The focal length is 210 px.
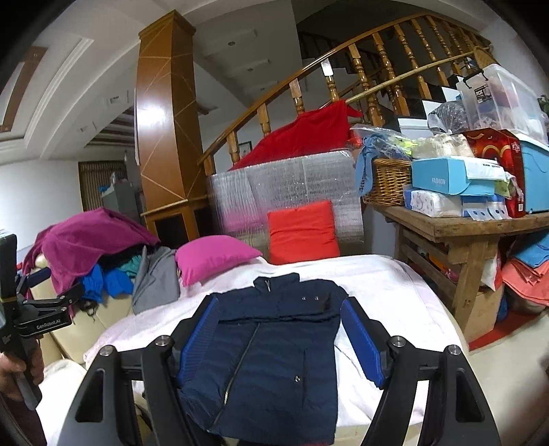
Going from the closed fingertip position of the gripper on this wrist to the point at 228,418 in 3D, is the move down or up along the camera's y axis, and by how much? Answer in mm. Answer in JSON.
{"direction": "down", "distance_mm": 330}

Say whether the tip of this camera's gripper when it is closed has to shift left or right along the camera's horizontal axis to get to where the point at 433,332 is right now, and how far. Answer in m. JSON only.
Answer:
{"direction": "right", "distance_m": 0.401}

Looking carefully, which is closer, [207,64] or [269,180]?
[269,180]

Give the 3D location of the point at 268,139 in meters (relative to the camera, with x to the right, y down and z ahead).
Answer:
(-0.058, -0.650, 1.256)

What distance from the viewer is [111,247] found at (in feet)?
2.609

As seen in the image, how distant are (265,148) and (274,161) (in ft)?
0.355

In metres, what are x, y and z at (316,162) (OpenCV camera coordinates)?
(0.240, -0.483, 1.239)

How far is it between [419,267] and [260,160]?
1.205 metres

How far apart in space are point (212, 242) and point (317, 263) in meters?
0.537

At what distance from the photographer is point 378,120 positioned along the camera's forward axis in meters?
1.121

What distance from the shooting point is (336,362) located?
435mm

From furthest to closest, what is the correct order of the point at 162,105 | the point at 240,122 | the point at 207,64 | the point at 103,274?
the point at 207,64
the point at 240,122
the point at 162,105
the point at 103,274

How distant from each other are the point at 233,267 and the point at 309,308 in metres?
0.567

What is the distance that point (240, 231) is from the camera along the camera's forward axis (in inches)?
59.11

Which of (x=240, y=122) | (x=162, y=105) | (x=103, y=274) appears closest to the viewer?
(x=103, y=274)

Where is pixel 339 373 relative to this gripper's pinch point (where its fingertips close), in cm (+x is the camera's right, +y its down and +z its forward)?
(14.2, 26.9, 27.4)

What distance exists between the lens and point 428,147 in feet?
1.907

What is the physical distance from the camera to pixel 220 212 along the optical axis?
4.829 ft

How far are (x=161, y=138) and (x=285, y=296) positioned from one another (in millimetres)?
1216

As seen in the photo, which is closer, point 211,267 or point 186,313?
point 186,313

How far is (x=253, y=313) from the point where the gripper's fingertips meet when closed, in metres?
0.526

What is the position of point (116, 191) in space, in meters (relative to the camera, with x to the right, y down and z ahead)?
(-3.152, -0.960, 3.180)

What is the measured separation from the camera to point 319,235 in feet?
4.042

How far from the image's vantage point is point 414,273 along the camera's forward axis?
72.3 cm

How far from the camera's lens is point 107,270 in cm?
79.4

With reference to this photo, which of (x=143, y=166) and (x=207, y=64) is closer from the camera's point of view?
(x=143, y=166)

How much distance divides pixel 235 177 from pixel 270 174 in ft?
0.804
